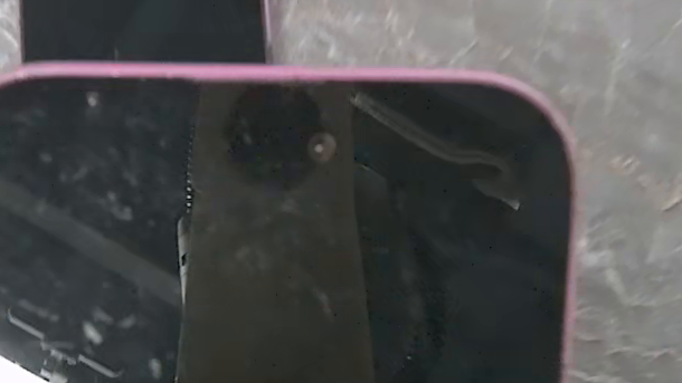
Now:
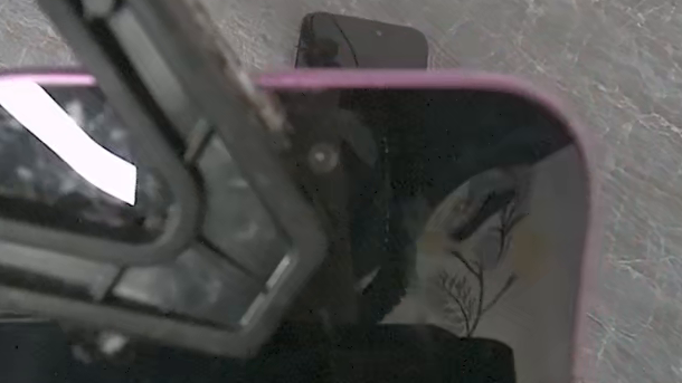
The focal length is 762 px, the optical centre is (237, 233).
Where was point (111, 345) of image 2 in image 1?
moved
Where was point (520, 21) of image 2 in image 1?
out of view
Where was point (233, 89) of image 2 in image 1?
moved
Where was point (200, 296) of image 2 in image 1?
moved
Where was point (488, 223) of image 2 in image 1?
moved
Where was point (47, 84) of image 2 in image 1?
moved
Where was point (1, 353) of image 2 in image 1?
moved
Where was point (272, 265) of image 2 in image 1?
moved
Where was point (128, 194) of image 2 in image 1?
moved
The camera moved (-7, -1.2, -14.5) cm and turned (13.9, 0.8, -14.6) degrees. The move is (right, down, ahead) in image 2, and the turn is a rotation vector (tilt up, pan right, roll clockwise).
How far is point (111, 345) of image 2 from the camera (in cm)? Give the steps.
Match in image 1: it moved, so can't triangulate
Depth by eye ≈ 8.6 cm
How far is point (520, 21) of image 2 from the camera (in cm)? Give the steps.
Match in image 1: out of view, so can't triangulate
Depth by eye ≈ 42.6 cm
